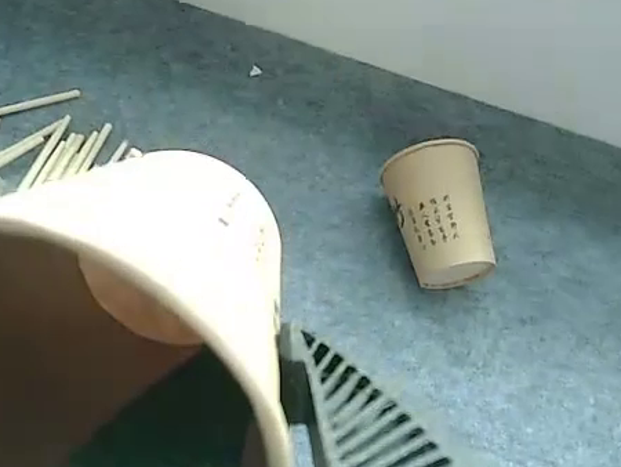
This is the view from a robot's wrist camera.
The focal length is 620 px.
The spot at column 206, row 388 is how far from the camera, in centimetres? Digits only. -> 10.8
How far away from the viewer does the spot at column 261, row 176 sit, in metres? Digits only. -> 0.490
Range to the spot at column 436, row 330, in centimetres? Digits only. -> 43.1
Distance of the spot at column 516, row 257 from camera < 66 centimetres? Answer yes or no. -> Yes
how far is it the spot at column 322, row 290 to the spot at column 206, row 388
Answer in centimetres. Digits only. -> 33.2
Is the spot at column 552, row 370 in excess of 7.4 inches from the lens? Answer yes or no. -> Yes
